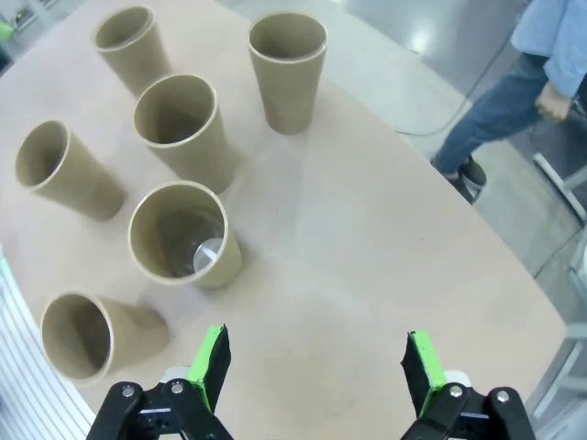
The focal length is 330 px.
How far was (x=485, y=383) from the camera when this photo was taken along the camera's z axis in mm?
375

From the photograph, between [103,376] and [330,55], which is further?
[330,55]

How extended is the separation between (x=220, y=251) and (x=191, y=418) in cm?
18.0

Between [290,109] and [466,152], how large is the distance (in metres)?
1.06

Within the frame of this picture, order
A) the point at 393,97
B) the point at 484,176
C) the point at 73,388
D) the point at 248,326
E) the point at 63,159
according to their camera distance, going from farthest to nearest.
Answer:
the point at 393,97 → the point at 484,176 → the point at 73,388 → the point at 248,326 → the point at 63,159

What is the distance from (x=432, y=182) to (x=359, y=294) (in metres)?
0.20

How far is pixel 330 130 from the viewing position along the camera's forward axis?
465mm

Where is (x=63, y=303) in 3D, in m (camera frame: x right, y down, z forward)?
(-0.220, 0.070, 0.256)

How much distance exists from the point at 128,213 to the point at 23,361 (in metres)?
0.46

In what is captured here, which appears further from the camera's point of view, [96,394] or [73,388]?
[73,388]

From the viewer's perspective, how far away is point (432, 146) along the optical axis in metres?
1.54

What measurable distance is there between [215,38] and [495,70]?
202.6 cm

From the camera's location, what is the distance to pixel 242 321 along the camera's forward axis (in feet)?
1.31

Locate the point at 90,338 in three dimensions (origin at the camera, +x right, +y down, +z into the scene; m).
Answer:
(-0.229, 0.122, 0.308)

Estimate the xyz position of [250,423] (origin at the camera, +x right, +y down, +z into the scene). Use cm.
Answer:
(-5.4, 24.4, 36.6)

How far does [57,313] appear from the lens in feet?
0.83

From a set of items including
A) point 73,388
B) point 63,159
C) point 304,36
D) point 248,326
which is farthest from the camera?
point 73,388

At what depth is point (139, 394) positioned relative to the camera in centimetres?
8.6

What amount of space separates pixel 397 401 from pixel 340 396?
0.252ft

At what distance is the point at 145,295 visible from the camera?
0.40m

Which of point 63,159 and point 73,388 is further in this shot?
point 73,388

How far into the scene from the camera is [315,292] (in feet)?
1.34

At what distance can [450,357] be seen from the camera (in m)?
0.39
